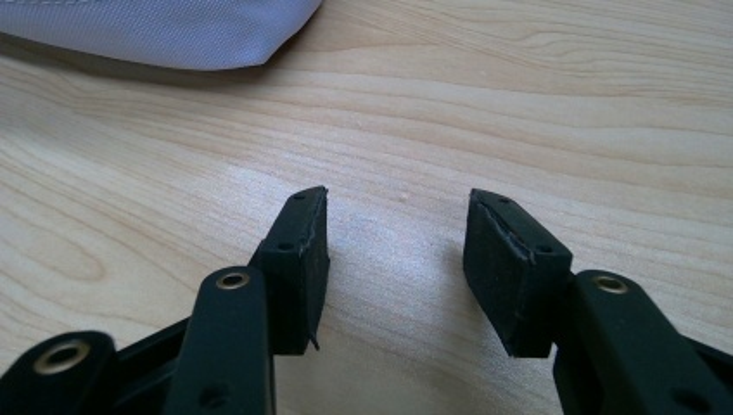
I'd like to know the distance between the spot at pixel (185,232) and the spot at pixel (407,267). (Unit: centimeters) 6.7cm
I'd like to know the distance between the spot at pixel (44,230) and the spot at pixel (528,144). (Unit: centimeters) 15.9cm
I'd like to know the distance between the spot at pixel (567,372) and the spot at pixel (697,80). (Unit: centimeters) 15.1cm
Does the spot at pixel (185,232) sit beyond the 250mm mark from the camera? Nope
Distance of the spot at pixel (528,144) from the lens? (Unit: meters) 0.132m
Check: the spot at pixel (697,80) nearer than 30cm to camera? Yep
